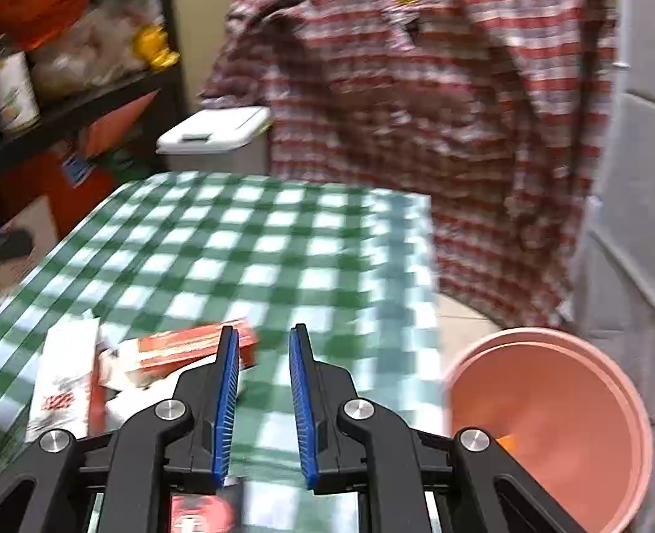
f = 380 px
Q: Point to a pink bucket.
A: <553, 429>
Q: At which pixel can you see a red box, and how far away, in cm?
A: <188, 345>, 27.1 centimetres
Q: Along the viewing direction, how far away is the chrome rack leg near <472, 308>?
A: No chrome rack leg in view
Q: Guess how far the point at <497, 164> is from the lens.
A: 61.6 centimetres
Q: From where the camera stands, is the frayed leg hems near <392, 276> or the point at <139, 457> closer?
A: Not in this picture
